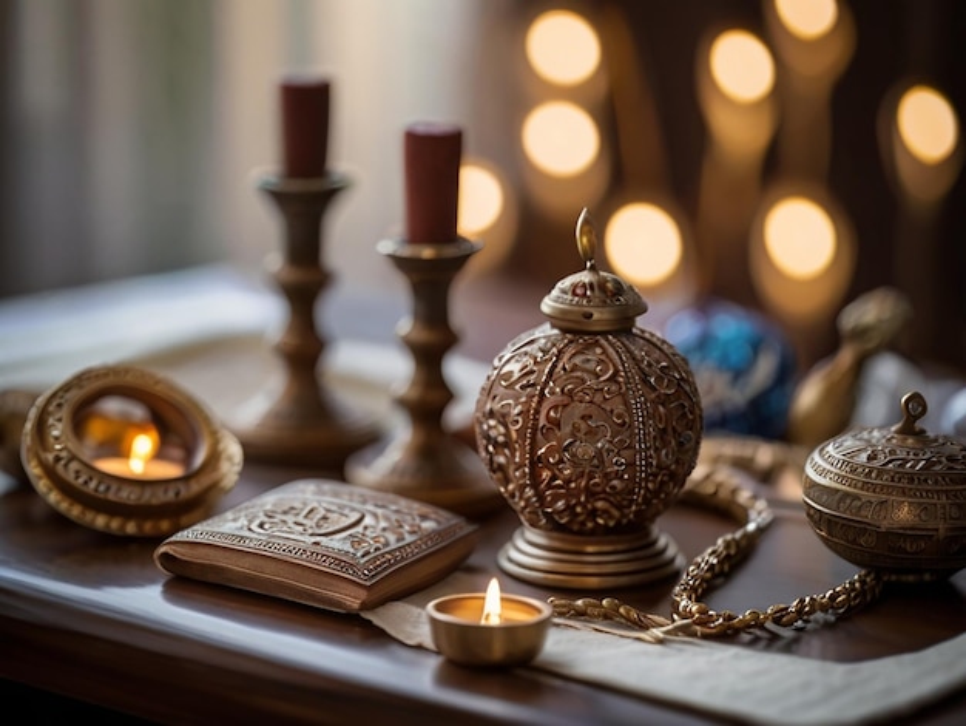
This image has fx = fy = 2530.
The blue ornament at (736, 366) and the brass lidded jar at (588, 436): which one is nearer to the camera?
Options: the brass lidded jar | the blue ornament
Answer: the brass lidded jar
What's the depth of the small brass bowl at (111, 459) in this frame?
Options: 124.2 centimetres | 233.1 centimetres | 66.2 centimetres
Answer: 124.2 centimetres
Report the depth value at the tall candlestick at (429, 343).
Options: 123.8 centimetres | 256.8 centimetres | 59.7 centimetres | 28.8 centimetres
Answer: 123.8 centimetres
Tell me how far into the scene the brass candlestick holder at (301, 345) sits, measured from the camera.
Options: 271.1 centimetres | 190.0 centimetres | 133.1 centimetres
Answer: 133.1 centimetres
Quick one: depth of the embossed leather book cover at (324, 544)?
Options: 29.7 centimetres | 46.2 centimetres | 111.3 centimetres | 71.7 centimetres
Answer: 111.3 centimetres
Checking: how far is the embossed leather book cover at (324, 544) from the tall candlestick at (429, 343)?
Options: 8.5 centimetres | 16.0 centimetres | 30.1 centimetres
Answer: 16.0 centimetres
